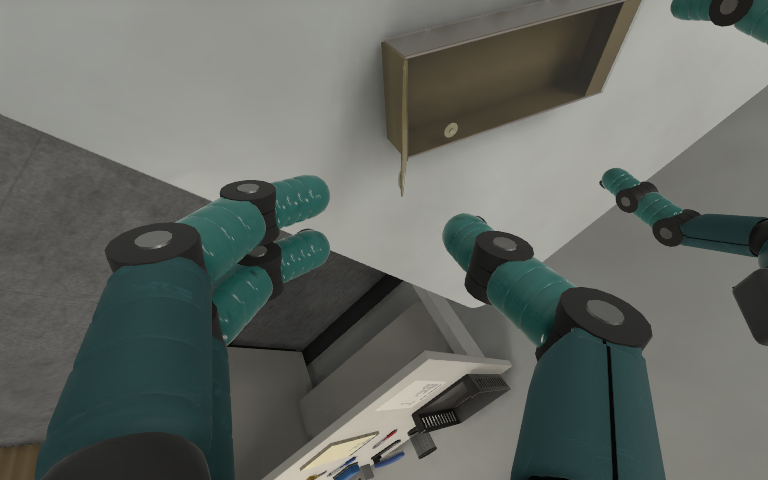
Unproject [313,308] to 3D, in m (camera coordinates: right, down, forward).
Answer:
(-0.374, 0.363, 1.741)

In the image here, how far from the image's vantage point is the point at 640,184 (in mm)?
241

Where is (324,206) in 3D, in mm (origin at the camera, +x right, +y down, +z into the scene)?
(-21, -12, 118)

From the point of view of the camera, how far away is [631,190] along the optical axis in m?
0.237

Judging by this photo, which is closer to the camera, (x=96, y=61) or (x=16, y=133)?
(x=96, y=61)

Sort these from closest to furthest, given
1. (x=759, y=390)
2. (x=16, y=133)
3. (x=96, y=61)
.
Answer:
(x=96, y=61) → (x=16, y=133) → (x=759, y=390)

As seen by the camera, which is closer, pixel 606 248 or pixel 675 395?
pixel 675 395

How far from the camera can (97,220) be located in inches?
37.34

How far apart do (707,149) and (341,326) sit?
176.7cm

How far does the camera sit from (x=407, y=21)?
0.668 ft

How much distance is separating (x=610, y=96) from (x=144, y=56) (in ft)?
1.322

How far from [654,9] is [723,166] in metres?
1.259

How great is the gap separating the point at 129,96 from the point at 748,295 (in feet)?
0.962

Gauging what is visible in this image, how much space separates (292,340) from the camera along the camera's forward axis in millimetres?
1874

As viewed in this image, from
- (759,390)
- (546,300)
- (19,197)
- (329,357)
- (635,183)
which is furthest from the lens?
(329,357)

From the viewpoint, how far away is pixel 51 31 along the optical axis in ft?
0.468

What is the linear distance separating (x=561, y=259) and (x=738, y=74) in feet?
3.239

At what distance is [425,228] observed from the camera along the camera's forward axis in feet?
1.194

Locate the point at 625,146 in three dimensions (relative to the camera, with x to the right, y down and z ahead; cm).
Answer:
(31.6, -12.3, 43.0)

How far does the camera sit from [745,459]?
90.5 cm

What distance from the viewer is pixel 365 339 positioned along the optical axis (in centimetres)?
177.0

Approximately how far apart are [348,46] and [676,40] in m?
0.347

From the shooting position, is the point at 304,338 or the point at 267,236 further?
the point at 304,338
